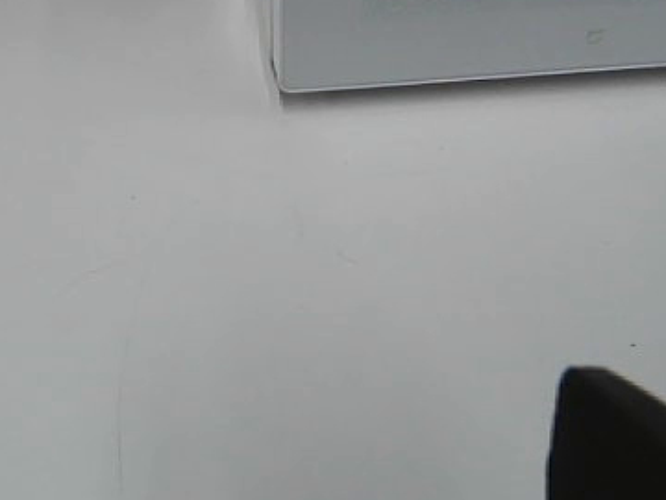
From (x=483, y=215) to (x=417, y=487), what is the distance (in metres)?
0.161

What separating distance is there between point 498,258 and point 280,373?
129mm

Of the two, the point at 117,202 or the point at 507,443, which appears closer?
the point at 507,443

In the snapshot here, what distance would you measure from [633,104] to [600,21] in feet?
0.185

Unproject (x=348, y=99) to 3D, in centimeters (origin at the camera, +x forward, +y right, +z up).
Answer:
(55.1, 0.9, 9.0)

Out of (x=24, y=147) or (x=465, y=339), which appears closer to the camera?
(x=465, y=339)

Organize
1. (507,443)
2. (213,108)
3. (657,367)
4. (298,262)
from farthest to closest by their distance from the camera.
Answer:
(213,108) → (298,262) → (657,367) → (507,443)

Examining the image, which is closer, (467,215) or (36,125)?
(467,215)

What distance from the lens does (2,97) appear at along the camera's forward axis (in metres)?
0.546

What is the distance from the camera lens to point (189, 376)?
42.1cm

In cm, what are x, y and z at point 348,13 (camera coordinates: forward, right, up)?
(49.2, 0.8, 12.6)

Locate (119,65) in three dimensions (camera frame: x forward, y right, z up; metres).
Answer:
(0.568, -0.135, 0.117)

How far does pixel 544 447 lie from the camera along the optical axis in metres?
0.407

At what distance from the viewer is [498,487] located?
0.394 m

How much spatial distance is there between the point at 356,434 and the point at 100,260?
0.161 m

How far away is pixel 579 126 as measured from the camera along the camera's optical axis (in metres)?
0.538

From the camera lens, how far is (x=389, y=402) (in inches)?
16.44

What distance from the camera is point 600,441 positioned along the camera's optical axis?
0.112 meters

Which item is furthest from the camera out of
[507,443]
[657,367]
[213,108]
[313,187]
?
[213,108]

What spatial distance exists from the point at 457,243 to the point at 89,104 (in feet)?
0.775

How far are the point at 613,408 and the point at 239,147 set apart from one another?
0.428 metres

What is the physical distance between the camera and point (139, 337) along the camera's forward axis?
433 mm

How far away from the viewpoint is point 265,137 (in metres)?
0.527
